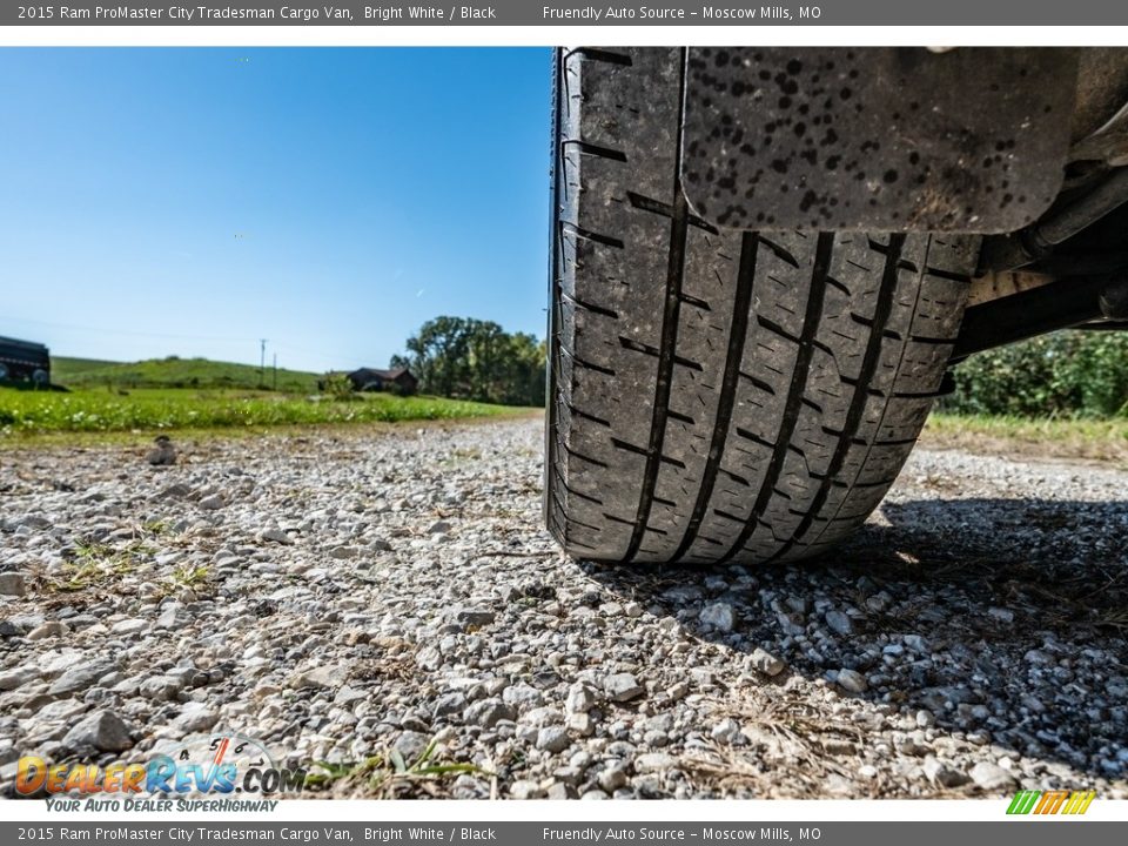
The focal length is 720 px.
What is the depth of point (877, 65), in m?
0.253
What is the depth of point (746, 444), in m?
0.383
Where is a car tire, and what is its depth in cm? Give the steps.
Location: (718, 344)
Endpoints: (559, 52), (831, 545)
Size in the image = √((831 - 559)² + (545 - 52)²) = 563 px
Actual size ≈ 27.8 cm
Distance from the camera = focal length × actual size / size in the image = 720 × 27.8 / 563 = 35.6 cm
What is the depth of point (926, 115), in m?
0.253
